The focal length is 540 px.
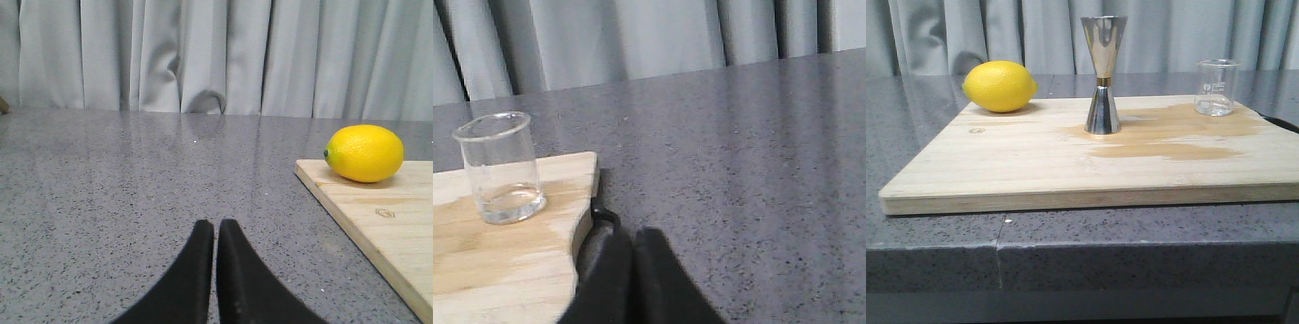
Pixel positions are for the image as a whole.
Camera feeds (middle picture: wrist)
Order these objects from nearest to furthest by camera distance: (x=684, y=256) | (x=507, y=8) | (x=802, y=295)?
(x=802, y=295) → (x=684, y=256) → (x=507, y=8)

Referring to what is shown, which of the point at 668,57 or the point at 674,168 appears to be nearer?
the point at 674,168

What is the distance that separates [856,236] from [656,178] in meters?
0.161

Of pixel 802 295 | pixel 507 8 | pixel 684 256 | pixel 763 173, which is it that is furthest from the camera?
pixel 507 8

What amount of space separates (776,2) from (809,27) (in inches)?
2.16

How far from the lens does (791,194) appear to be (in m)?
0.372

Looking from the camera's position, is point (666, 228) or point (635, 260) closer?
point (635, 260)

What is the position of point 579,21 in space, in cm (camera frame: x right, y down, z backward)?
(-9.4, -18.7, -71.6)

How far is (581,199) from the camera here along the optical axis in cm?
36.8

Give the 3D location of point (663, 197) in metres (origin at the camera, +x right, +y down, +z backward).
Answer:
(0.010, 0.025, -0.394)

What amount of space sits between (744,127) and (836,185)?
0.145m

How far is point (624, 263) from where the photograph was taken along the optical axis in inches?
3.92

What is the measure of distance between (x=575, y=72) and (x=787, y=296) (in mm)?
532

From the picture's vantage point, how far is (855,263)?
29.1cm

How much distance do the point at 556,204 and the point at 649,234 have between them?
261mm

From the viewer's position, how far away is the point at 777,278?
288 millimetres

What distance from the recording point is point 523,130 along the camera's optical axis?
0.340m

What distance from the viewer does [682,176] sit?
42.4cm

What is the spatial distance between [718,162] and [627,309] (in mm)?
359

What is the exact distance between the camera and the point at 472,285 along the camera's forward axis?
29.1 centimetres

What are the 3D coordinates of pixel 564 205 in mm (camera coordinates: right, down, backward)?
(-57, 29, -364)

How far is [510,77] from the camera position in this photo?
0.757m

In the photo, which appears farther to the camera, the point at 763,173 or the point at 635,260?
the point at 763,173
